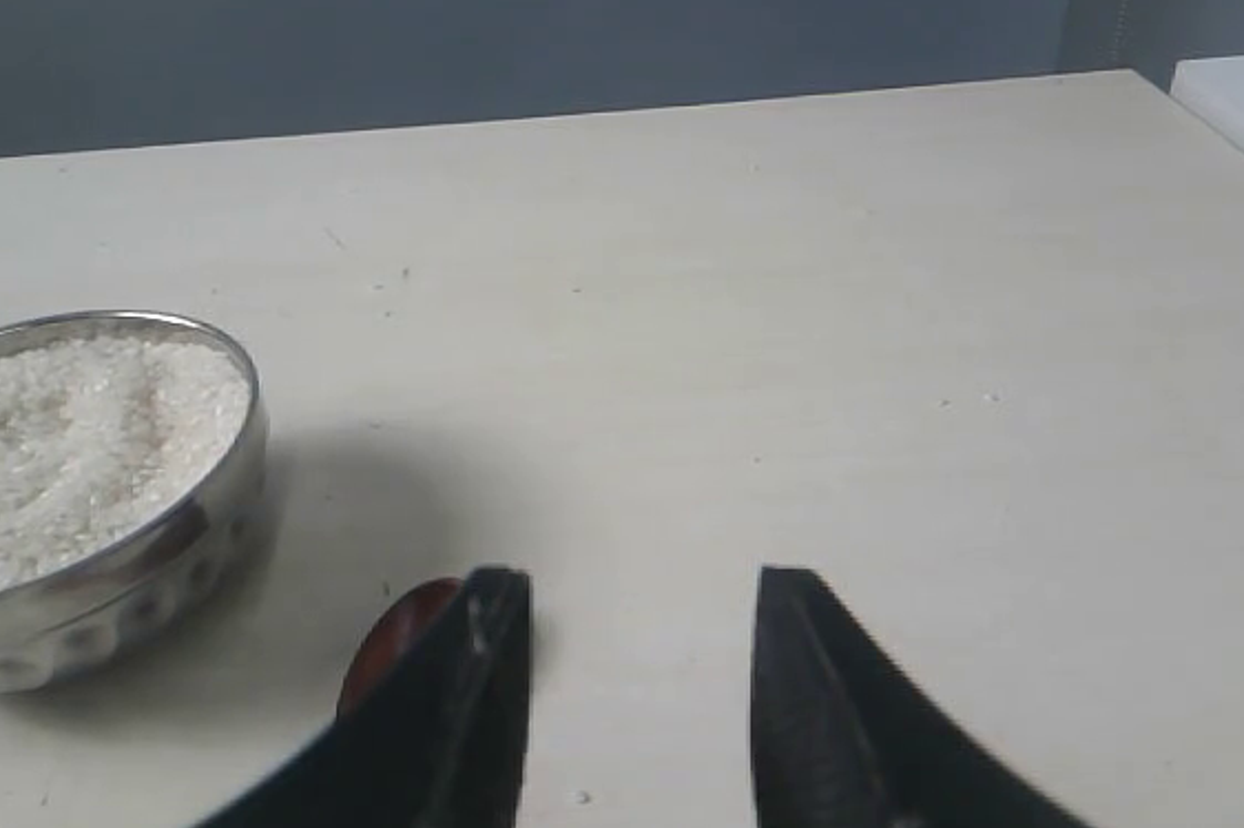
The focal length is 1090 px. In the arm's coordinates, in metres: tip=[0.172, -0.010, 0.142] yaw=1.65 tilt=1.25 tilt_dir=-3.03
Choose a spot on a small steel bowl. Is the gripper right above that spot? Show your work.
Small steel bowl: pixel (38, 632)
Going straight down, the gripper lands: below the image
Gap right in the image: about -0.164 m
Gap up in the image: about 0.101 m
Image right, in the arm's axes = (cos(yaw), sin(yaw)) = (cos(1.65), sin(1.65)) = (-0.079, 0.997)
Image up, in the arm's axes = (-sin(yaw), cos(yaw)) = (-0.997, -0.079)
Move = gap right * image right + gap up * image up = -0.164 * (-0.079, 0.997) + 0.101 * (-0.997, -0.079) = (-0.088, -0.171) m
Target = tip + move = (0.172, -0.010) + (-0.088, -0.171) = (0.084, -0.181) m
Length of the move = sqrt((-0.088)^2 + (-0.171)^2) = 0.192 m
Lined up (within 0.02 m)? 0.192 >= 0.02, so no
